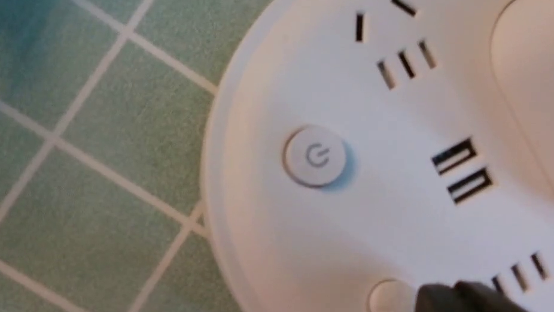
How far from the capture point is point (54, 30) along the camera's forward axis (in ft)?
0.519

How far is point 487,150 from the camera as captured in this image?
5.76 inches

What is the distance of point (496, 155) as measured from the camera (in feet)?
0.481

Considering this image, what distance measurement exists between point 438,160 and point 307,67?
0.042 metres

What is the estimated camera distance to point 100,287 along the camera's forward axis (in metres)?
0.155

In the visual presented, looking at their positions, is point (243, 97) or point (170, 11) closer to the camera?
point (243, 97)

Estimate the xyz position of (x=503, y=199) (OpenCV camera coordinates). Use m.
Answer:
(0.059, 0.012, 0.146)

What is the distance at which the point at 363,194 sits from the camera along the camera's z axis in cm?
13.9

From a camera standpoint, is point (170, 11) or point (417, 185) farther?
point (170, 11)

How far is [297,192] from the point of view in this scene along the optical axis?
13.7 cm

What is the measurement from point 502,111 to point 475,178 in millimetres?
19

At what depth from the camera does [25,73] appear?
156 millimetres

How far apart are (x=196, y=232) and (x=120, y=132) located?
3.7cm

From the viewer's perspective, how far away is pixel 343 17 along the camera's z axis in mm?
144

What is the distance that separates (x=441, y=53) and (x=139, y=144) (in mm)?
88

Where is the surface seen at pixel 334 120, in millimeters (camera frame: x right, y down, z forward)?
(15, -9, 140)

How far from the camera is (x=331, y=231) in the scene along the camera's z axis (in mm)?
137

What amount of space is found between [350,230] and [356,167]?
1.6 centimetres

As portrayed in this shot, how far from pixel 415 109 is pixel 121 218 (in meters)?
0.088

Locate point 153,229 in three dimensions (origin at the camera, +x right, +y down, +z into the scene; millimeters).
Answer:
(-37, 22, 159)

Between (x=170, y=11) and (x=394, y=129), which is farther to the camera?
(x=170, y=11)
